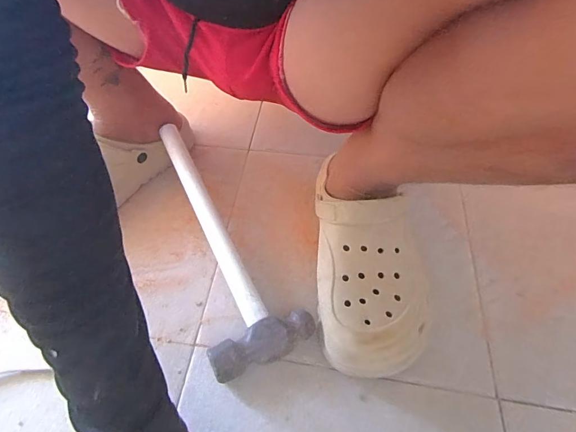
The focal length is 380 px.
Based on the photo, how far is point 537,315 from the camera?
1.389 ft

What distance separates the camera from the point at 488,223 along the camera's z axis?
50.2 cm

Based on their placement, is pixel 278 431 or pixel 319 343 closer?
pixel 278 431

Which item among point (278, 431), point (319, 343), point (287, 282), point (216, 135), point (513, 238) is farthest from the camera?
point (216, 135)

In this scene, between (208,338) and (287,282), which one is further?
(287,282)

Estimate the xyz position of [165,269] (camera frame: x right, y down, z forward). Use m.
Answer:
(-0.147, 0.063, 0.447)

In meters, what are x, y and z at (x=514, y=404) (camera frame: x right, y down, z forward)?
(0.198, 0.166, 0.367)

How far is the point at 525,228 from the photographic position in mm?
499

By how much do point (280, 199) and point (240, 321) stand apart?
0.173 metres

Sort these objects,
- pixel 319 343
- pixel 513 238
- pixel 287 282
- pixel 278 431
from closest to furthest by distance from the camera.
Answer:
pixel 278 431
pixel 319 343
pixel 287 282
pixel 513 238

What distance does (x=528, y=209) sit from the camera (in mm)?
515

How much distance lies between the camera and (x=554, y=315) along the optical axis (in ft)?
1.390

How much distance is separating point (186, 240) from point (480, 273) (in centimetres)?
34.3

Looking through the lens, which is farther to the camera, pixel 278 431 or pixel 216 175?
pixel 216 175

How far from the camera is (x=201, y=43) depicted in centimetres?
35.3

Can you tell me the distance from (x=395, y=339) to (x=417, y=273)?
3.10 inches

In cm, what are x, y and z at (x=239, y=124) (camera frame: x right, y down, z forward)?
(-8.1, -14.9, 61.4)

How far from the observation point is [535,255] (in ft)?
1.566

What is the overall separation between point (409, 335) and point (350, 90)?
226 mm

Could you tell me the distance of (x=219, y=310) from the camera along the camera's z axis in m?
0.421

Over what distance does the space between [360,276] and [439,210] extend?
18.3cm

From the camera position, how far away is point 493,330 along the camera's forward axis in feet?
1.361

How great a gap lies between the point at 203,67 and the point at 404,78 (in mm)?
236
